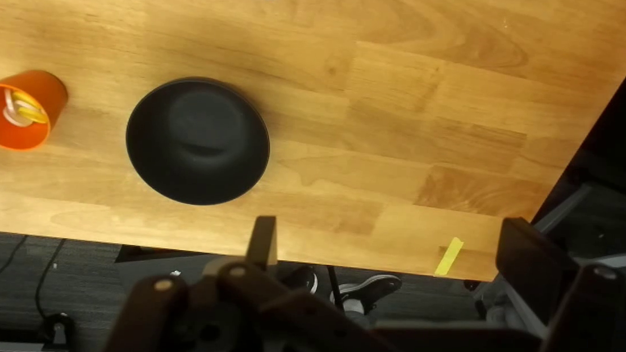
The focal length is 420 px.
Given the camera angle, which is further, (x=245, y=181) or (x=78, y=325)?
(x=78, y=325)

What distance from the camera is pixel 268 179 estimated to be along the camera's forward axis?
620mm

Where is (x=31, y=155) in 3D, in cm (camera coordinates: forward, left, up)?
(55.7, 37.9, 2.8)

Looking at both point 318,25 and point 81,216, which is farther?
point 81,216

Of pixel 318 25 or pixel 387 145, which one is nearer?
pixel 318 25

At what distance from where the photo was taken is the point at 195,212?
636mm

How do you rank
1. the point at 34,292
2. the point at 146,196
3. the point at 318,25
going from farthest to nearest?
the point at 34,292, the point at 146,196, the point at 318,25

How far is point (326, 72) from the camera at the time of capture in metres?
0.54

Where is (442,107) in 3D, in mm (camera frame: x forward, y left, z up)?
(589, -181, 96)

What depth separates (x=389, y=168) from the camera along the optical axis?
2.083 ft

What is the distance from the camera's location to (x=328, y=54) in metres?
0.53

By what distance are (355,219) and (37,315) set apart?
169.0cm

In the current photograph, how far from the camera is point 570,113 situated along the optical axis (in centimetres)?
61.7

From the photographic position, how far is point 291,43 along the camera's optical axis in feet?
1.70

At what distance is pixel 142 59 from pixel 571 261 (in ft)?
1.66

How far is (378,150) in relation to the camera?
0.61m

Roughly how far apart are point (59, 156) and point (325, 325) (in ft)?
1.94

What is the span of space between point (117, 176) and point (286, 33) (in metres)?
0.31

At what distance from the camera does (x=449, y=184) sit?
66.3 centimetres

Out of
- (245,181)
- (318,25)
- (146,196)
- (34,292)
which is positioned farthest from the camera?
(34,292)

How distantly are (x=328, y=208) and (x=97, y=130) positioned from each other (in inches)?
13.71

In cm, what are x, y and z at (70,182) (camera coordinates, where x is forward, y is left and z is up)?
(58.3, 34.2, -0.9)

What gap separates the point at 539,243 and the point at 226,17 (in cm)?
44.9
